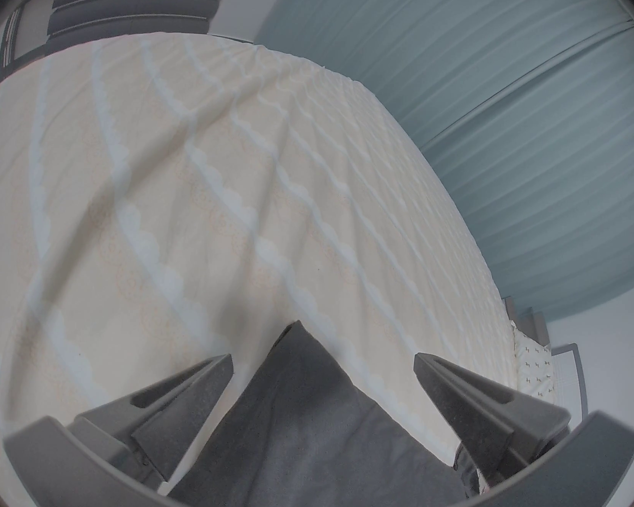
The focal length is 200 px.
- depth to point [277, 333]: 132 mm
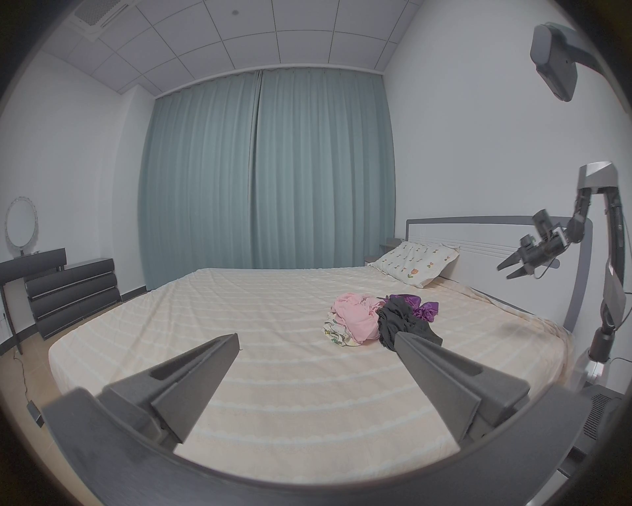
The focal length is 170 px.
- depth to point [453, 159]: 897 mm
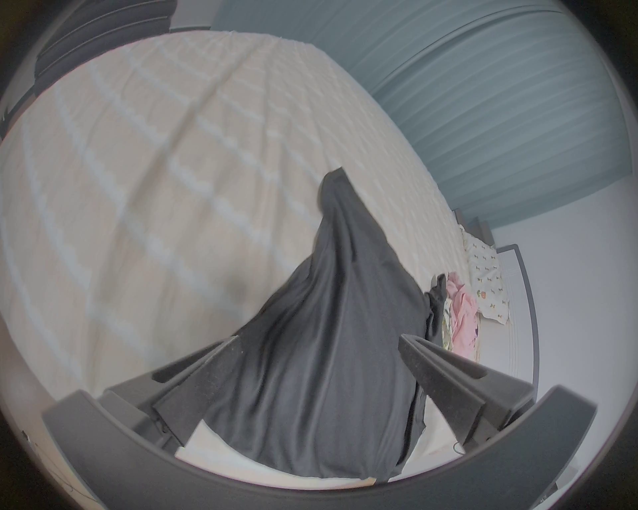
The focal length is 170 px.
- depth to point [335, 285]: 222 mm
